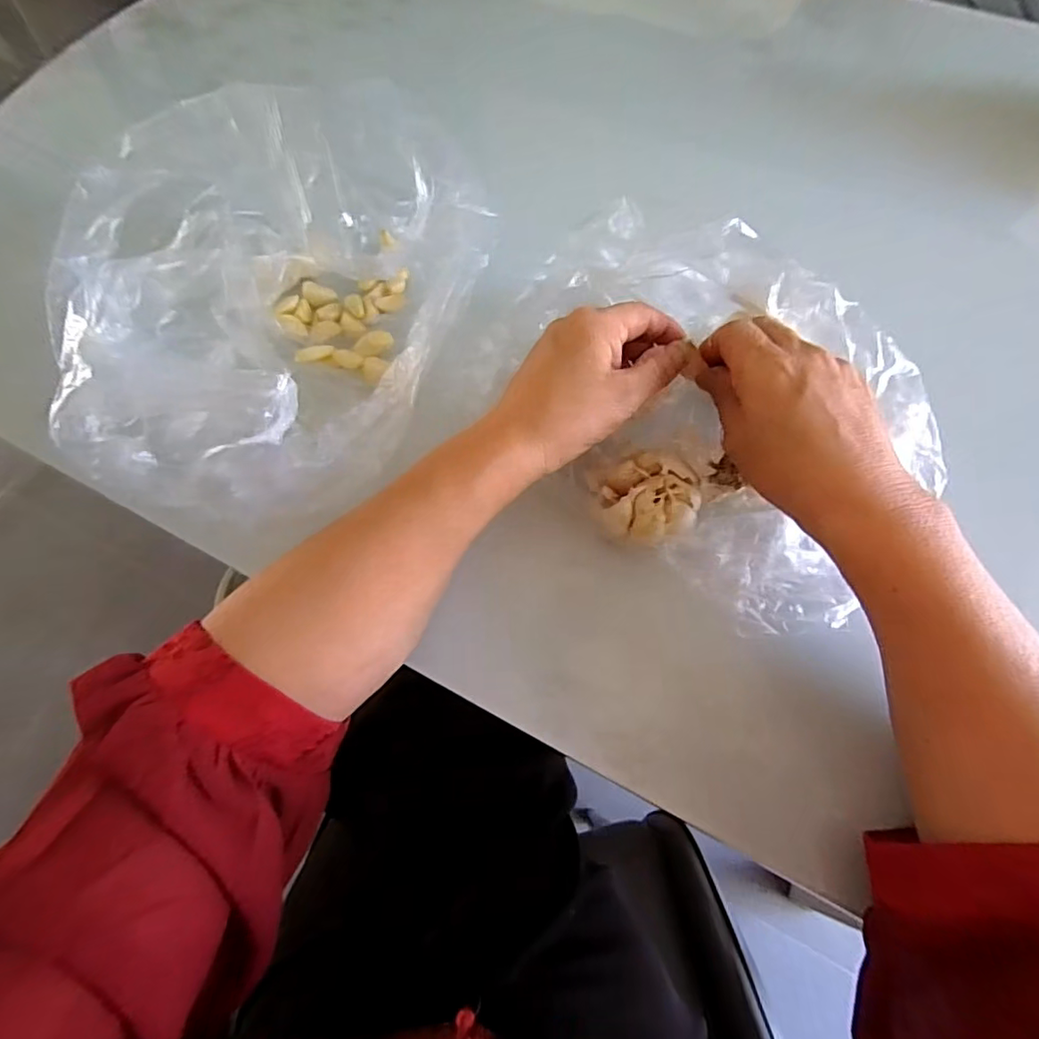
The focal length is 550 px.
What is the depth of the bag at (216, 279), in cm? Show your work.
Edge pixels: (51, 262), (487, 262)
Real span ≈ 24.5 cm
Span in pixels = 487 − 51 = 436 px
Distance from the camera = focal length × real span / span in pixels = 550 × 24.5 / 436 = 30.9 cm
